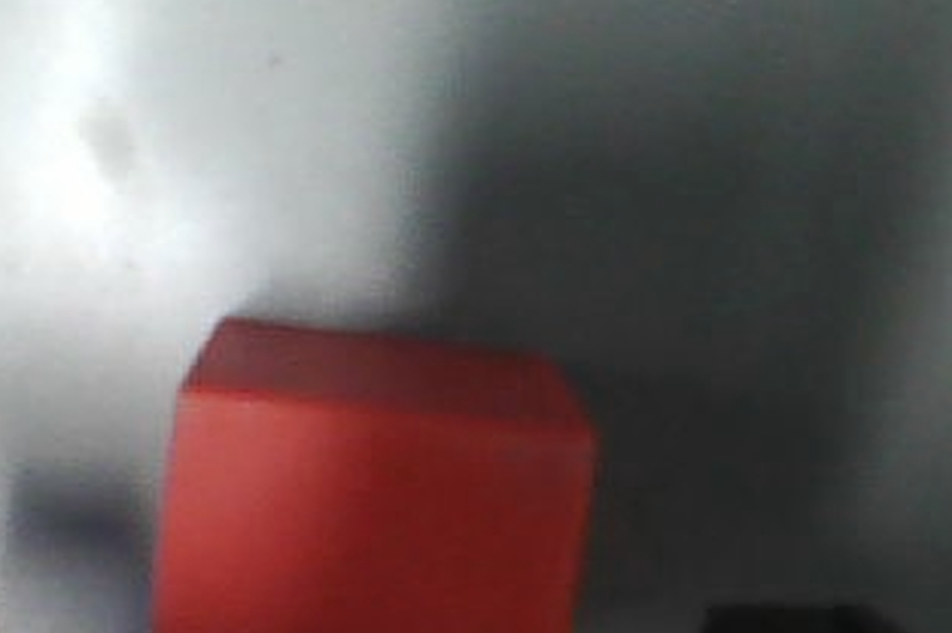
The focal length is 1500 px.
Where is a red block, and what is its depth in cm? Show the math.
Pixel: (372, 524)
Opposite edges: (162, 547), (572, 598)
Size in the image = √((572 - 162)² + (598 - 547)²) = 413 px
Actual size ≈ 3.3 cm
Depth = focal length × actual size / size in the image = 1500 × 3.3 / 413 = 12.0 cm
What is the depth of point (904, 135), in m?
0.146
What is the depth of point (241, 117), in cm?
14.8
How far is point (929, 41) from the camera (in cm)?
14.5
